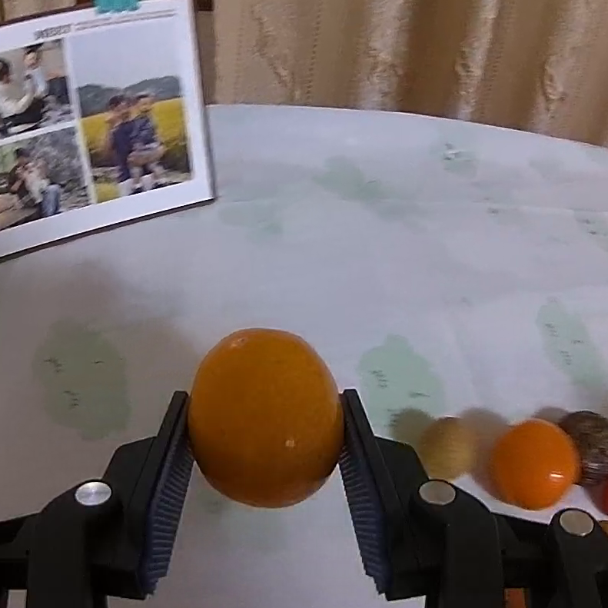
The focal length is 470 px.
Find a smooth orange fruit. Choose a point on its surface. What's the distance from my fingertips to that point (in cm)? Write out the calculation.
Where the fingertips would meet: pixel (264, 406), depth ≈ 13.1 cm
Smooth orange fruit: pixel (263, 401), depth ≈ 9.8 cm
Forward = object depth - fingertip depth = 9.8 - 13.1 = -3.3 cm
Right of the fingertips ≈ 0.0 cm
Down from the fingertips ≈ -1.0 cm
Total distance = √(forward² + right² + down²) = √((-3.3)² + 0.0² + (-1.0)²) = 3.4 cm
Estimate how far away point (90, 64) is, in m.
0.249
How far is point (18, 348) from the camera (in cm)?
22.3
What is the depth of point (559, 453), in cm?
16.3
